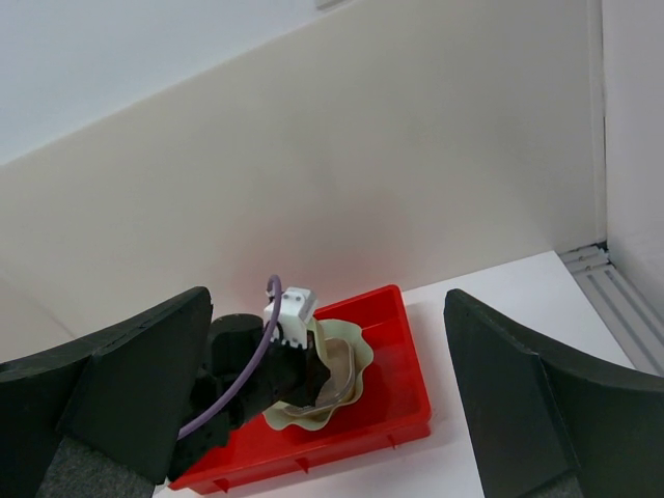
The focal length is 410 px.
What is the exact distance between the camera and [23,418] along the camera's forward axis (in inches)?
2.48

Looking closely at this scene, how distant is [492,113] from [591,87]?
14.9 cm

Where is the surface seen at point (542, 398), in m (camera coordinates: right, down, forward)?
(0.038, 0.029, 0.077)

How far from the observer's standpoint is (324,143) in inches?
26.41

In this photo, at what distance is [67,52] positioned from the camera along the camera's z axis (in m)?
0.624

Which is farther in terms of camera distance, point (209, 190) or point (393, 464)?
point (209, 190)

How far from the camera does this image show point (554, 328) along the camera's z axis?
2.198 ft

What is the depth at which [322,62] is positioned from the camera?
596mm

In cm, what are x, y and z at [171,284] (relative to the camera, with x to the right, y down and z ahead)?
(-36.1, 8.2, 86.5)

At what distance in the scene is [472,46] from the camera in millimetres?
581

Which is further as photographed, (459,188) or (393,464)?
(459,188)

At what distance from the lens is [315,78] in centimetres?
60.9

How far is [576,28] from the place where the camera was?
22.31 inches

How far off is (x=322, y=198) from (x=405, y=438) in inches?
16.28

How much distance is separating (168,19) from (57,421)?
0.673 metres

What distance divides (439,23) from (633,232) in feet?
1.526
